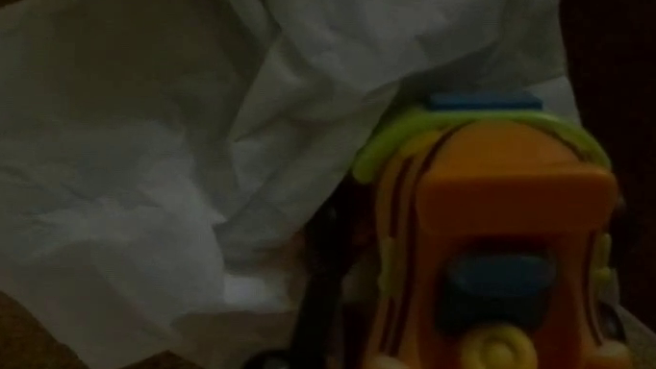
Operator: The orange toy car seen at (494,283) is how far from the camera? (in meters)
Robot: 0.172 m
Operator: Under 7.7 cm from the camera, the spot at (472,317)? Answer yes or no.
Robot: no
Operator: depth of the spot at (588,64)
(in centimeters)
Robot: 20.8 cm
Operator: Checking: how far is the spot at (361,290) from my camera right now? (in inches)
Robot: 8.1 in
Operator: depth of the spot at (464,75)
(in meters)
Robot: 0.193 m
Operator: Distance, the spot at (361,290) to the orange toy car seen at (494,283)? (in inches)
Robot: 1.8 in
